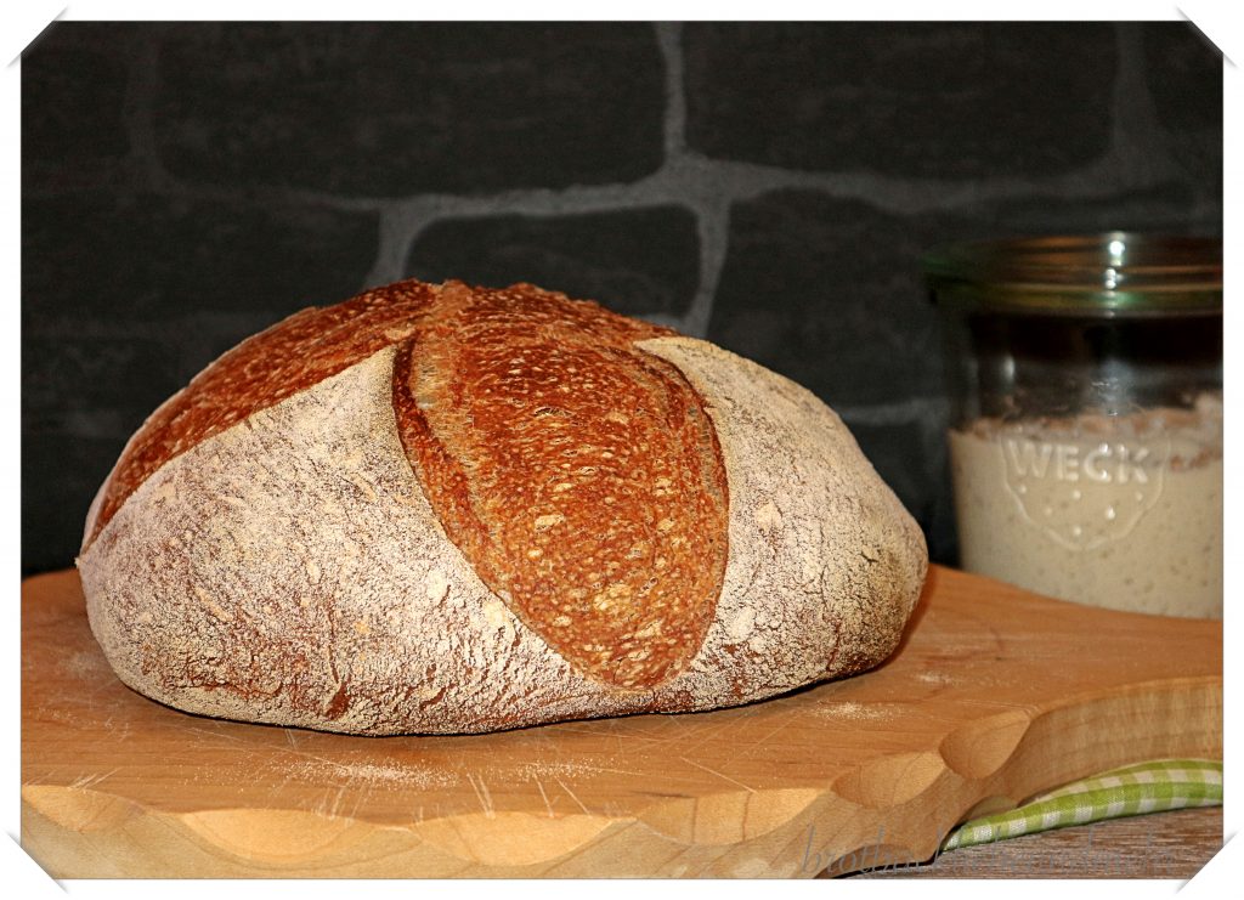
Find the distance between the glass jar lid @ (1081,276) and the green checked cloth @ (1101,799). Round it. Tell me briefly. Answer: It comes to 0.19 meters.
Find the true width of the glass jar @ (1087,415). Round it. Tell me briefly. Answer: Just about 0.10 meters.
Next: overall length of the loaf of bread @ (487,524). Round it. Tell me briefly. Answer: About 0.24 meters.
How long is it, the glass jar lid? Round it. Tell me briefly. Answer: Estimated 0.10 meters.
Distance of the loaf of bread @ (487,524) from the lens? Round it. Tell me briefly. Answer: Close to 0.62 meters.
